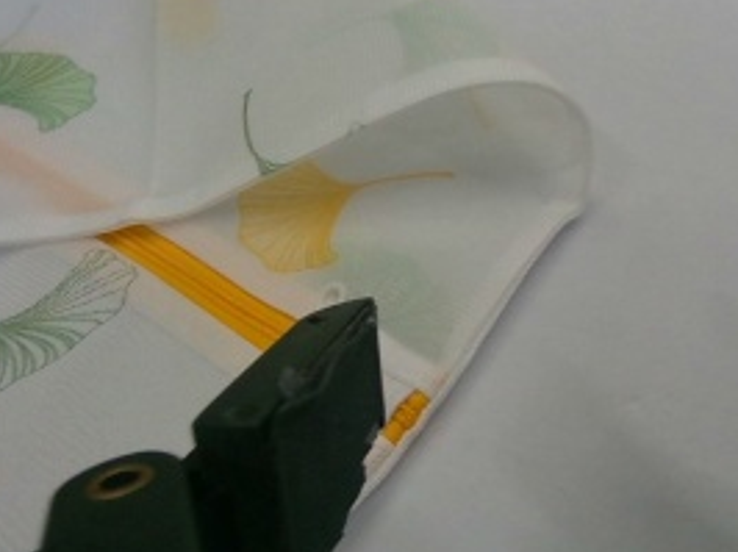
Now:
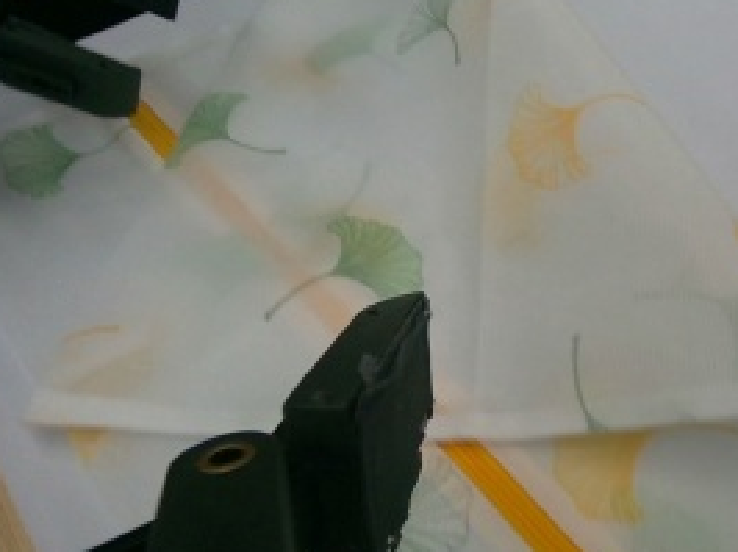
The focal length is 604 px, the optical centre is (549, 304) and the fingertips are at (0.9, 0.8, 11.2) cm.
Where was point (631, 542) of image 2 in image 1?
[320, 280]
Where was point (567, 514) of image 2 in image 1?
[250, 272]
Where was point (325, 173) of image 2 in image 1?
out of view
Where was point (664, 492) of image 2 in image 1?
[366, 235]
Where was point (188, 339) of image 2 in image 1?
out of view
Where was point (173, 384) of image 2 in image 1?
out of view
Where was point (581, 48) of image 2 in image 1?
out of view
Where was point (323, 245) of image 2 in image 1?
out of view
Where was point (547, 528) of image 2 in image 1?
[225, 288]
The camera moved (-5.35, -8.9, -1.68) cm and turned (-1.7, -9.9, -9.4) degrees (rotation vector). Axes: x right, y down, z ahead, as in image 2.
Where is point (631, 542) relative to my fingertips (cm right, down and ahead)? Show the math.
Same point in image 1: (320, 280)
Lens distortion: small
With the camera's turn undone = (320, 280) rotated by (1.7, 9.9, 9.4) degrees = (440, 236)
Shift in y = 236 − 542 = -306 px
Pixels from centre = 236 − 304 = -68 px
Depth = (focal length × move down − pixels from centre × move ahead) ÷ shift = (604 × (-8.9) − (-68) × (-1.68)) ÷ (-306) = (-5375.6 − 114.24) ÷ (-306) = -5489.84 ÷ (-306) = 17.9 cm
Right of the camera = (x − centre x) × depth ÷ focal length = (631 − 549) × 17.9 ÷ 604 = 2.4 cm
Down from the camera = (y − centre y) × depth ÷ focal length = (542 − 304) × 17.9 ÷ 604 = 7.1 cm
Offset = (right, down, depth) − fingertips = (2.4, 7.1, 17.9) − (0.9, 0.8, 11.2) = (1.5, 6.3, 6.7) cm
Between the fingers? no
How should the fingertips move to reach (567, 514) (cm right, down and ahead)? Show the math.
Same point in image 1: (250, 272)
Lens distortion: small
With the camera's turn undone = (250, 272) rotated by (1.7, 9.9, 9.4) degrees = (380, 219)
Shift in y = 219 − 514 = -295 px
Pixels from centre = 219 − 304 = -85 px
Depth = (focal length × move down − pixels from centre × move ahead) ÷ shift = (604 × (-8.9) − (-85) × (-1.68)) ÷ (-295) = (-5375.6 − 142.8) ÷ (-295) = -5518.4 ÷ (-295) = 18.7 cm
Right of the camera = (x − centre x) × depth ÷ focal length = (567 − 549) × 18.7 ÷ 604 = 0.6 cm
Down from the camera = (y − centre y) × depth ÷ focal length = (514 − 304) × 18.7 ÷ 604 = 6.5 cm
Offset = (right, down, depth) − fingertips = (0.6, 6.5, 18.7) − (0.9, 0.8, 11.2) = (-0.3, 5.7, 7.5) cm
Between the fingers? no
